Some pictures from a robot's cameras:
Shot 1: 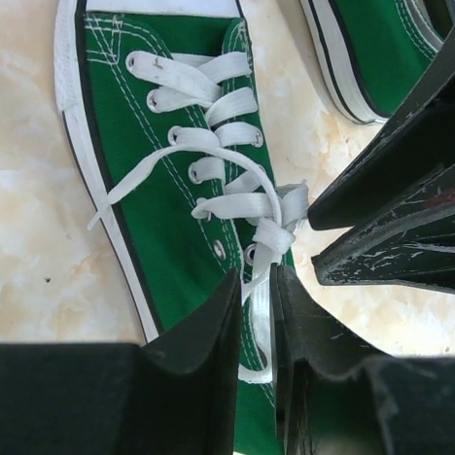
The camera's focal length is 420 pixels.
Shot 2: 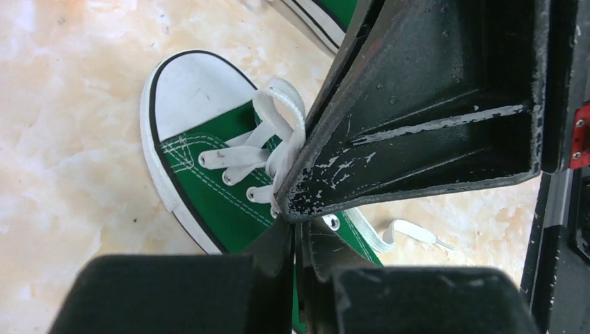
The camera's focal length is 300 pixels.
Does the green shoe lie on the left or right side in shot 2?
left

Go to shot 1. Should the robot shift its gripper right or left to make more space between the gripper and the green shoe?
left

